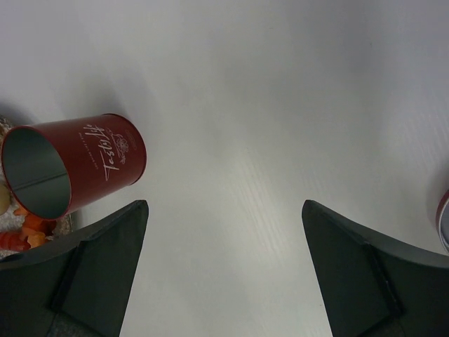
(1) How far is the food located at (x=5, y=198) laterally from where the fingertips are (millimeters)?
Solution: left 315 millimeters
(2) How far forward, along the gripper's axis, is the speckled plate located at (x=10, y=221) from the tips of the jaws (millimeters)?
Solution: 133 millimeters
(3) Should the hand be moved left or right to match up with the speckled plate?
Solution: left
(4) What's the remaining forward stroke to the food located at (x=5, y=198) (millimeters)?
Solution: 140 millimeters
